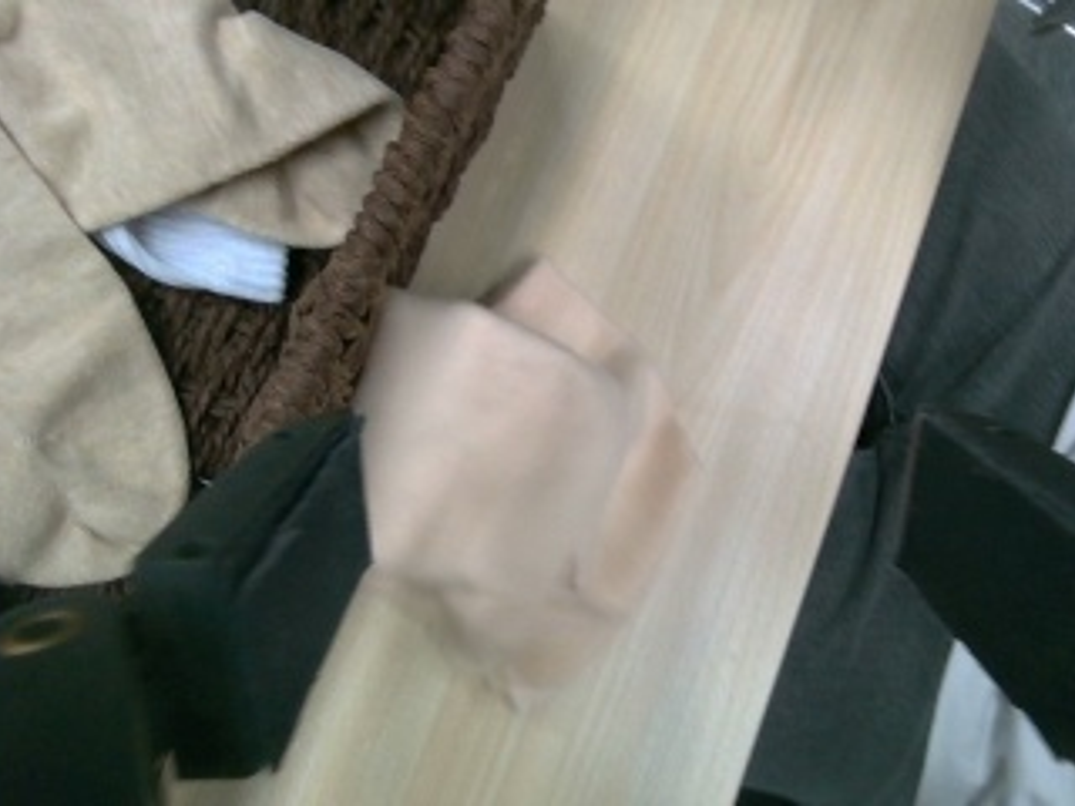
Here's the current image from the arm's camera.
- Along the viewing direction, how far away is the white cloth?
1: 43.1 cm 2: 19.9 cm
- 2
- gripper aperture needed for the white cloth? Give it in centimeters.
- 2.0 cm.
